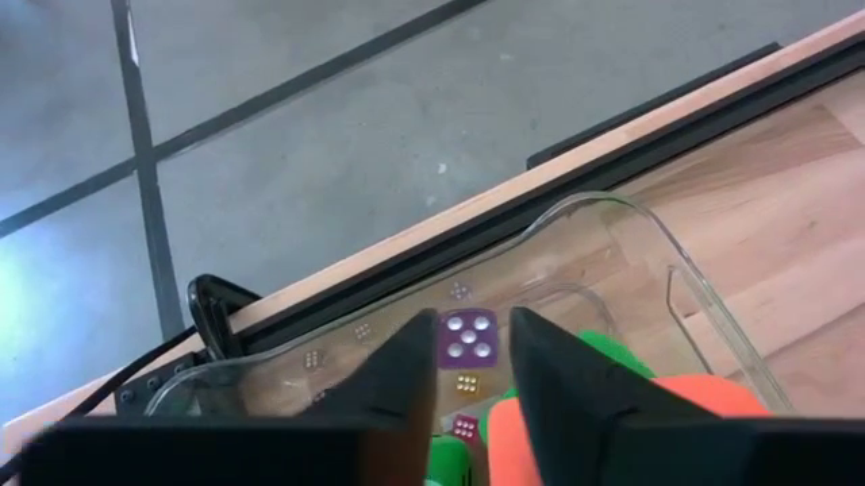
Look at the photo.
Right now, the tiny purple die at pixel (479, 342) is 0.008 metres from the gripper tips.
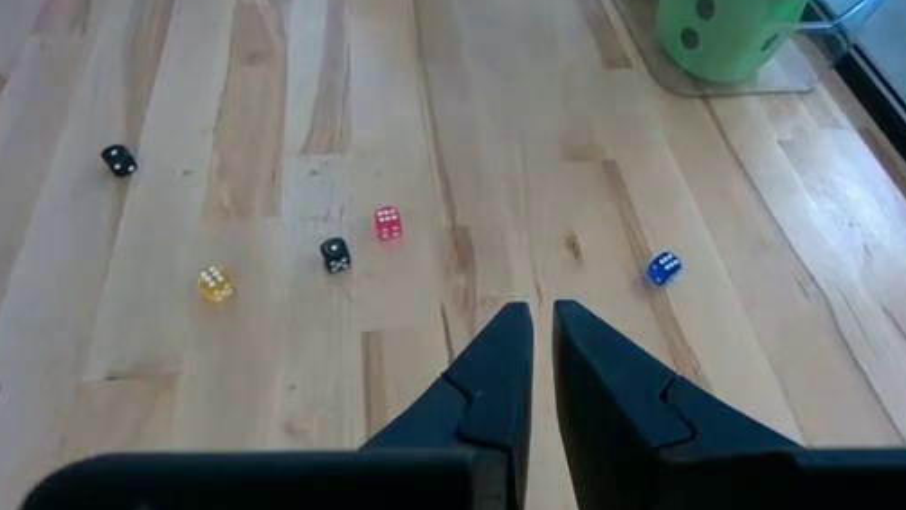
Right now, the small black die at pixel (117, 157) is 0.335 metres from the gripper tips.
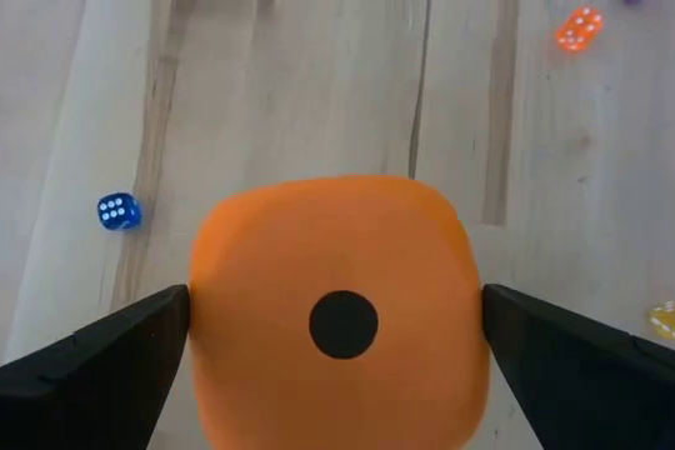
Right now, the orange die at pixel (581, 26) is 0.184 metres from the gripper tips.
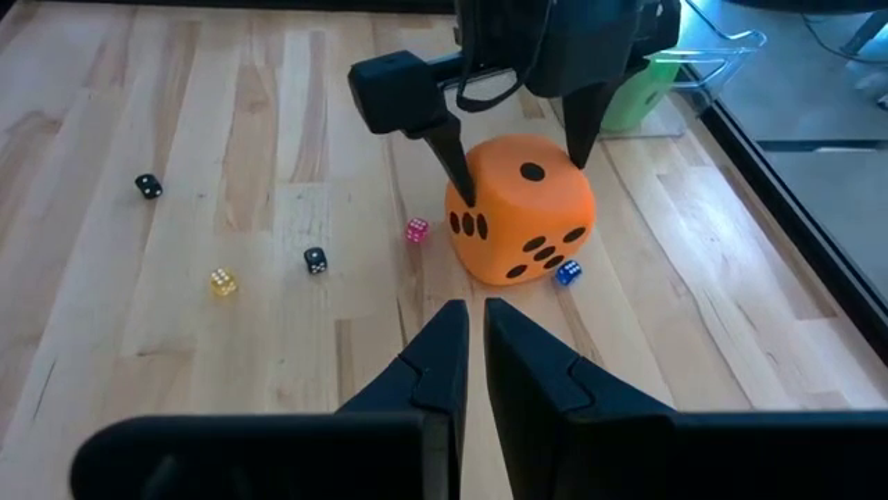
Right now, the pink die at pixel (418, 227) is 0.241 metres from the gripper tips.
